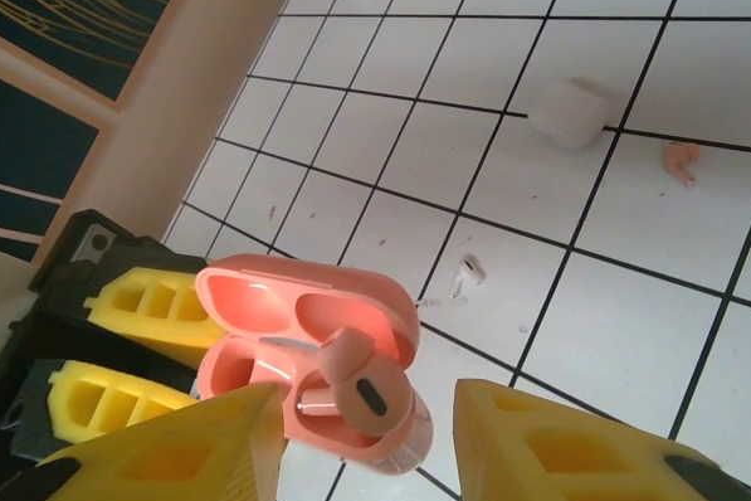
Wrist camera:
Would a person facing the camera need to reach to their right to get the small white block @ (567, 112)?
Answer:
no
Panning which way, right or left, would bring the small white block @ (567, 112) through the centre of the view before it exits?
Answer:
right
